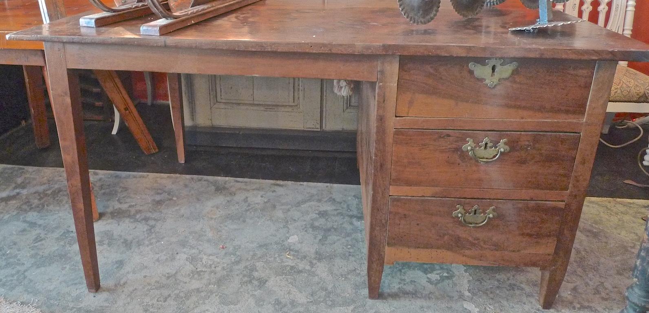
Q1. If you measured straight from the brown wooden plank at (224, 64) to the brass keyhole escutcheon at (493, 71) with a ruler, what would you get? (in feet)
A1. About 2.3 feet

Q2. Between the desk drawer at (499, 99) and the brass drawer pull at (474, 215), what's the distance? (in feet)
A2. About 1.1 feet

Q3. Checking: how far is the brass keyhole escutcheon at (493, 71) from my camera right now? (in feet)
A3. About 5.4 feet

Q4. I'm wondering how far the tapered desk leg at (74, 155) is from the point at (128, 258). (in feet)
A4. About 1.6 feet

